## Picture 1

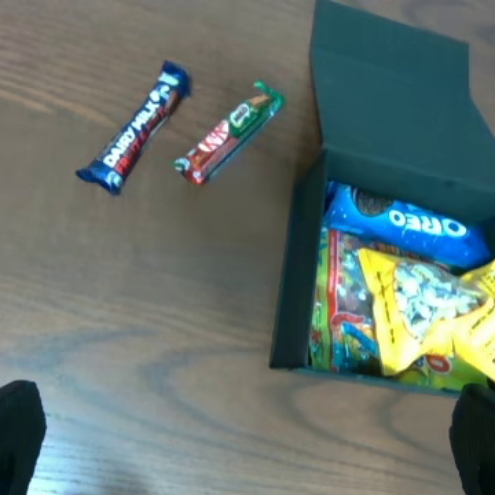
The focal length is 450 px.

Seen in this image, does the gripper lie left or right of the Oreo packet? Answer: Left.
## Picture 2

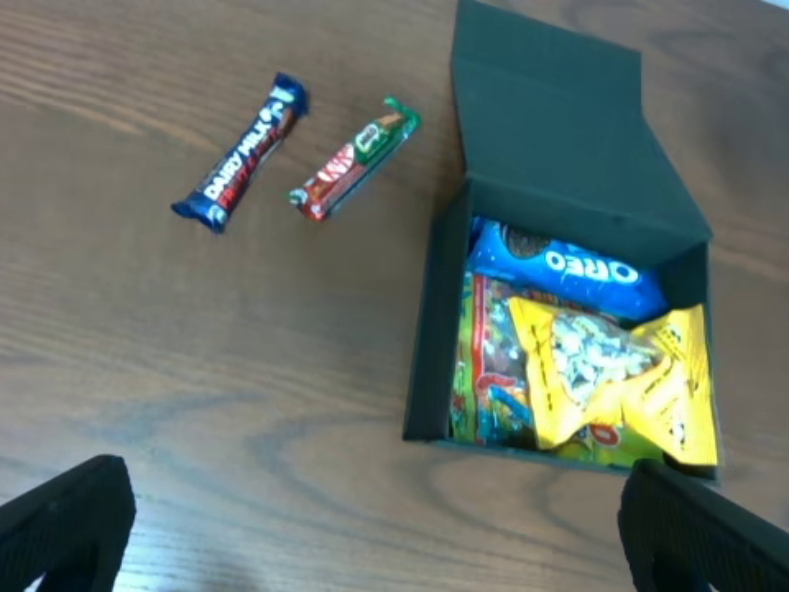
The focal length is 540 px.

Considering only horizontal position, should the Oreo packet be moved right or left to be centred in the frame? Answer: Left.
